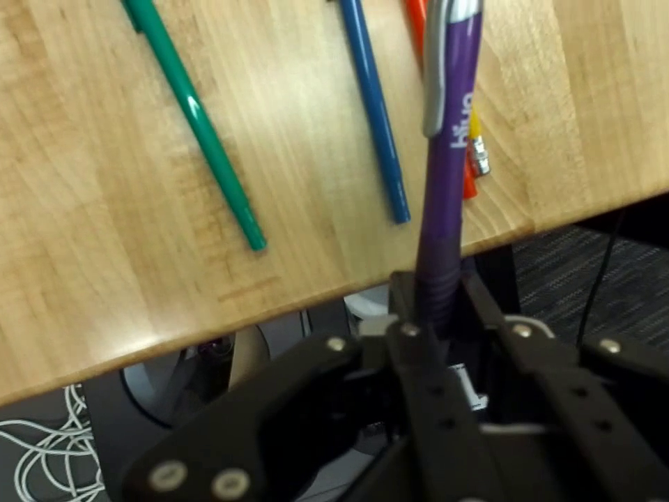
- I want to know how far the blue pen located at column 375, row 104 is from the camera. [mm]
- The blue pen located at column 375, row 104 sits about 196 mm away.
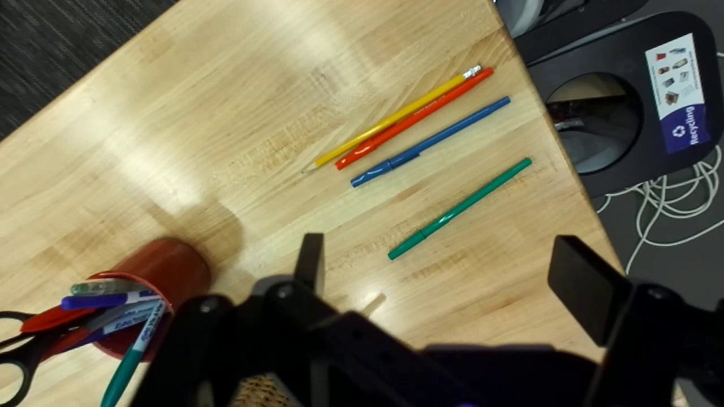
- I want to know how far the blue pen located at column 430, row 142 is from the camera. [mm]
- The blue pen located at column 430, row 142 sits about 358 mm away.
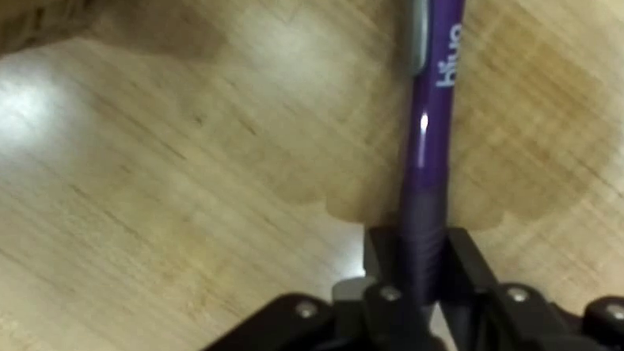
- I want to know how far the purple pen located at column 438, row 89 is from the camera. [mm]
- The purple pen located at column 438, row 89 sits about 139 mm away.
